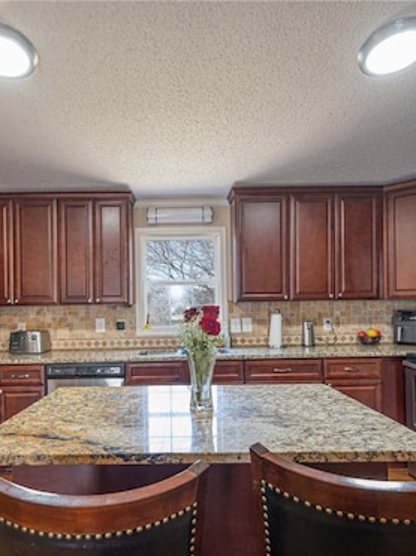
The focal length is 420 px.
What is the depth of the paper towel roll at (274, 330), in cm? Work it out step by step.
Edges: (275, 312), (275, 349)
Physical span ≈ 33.0 cm
Span in pixels = 349 - 312 = 37 px
Distance from the camera = focal length × physical span / span in pixels = 420 × 33.0 / 37 = 374.6 cm
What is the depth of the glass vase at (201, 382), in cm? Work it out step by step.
Edges: (205, 348), (205, 415)
Physical span ≈ 24.3 cm
Span in pixels = 415 - 348 = 67 px
Distance from the camera = focal length × physical span / span in pixels = 420 × 24.3 / 67 = 152.3 cm
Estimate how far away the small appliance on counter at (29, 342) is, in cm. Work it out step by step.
Edges: (8, 342), (51, 342)
Physical span ≈ 36.3 cm
Span in pixels = 51 - 8 = 43 px
Distance from the camera = focal length × physical span / span in pixels = 420 × 36.3 / 43 = 354.6 cm
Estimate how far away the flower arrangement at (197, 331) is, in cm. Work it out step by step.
Edges: (201, 306), (201, 351)
Physical span ≈ 15.3 cm
Span in pixels = 351 - 306 = 45 px
Distance from the camera = focal length × physical span / span in pixels = 420 × 15.3 / 45 = 142.8 cm
